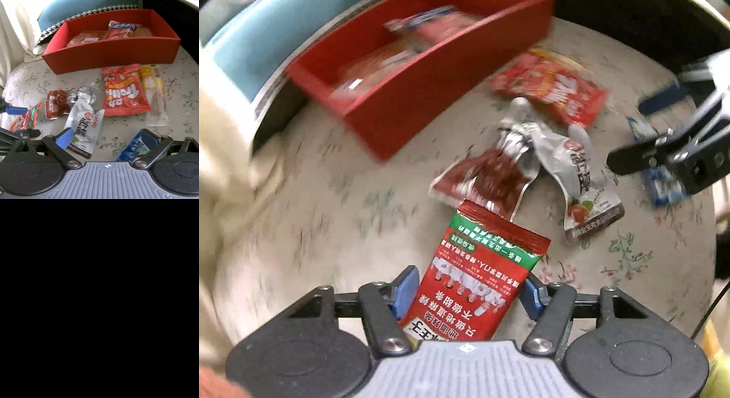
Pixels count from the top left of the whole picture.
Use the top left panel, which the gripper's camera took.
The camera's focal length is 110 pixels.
1. Am I right that the silver pouch at pixel (83, 120) is closer to the camera than the crinkly blue packet at pixel (132, 149), or not? Answer yes or no.
No
2. Am I right that the surface at (146, 136) is closer to the camera than the surface at (122, 116), or not? Answer yes or no.
Yes
3. Am I right that the surface at (70, 65) is closer to the camera than the surface at (46, 41), or not? Answer yes or no.
Yes
4. Am I right that the surface at (51, 68) is closer to the camera than the surface at (108, 19), or not? Answer yes or no.
Yes
5. Please tell me the depth of the surface at (125, 32) as seen from the camera. Roughly is fine. Reply in plain English.
Relative to the camera, the surface at (125, 32) sits at a depth of 9 inches.
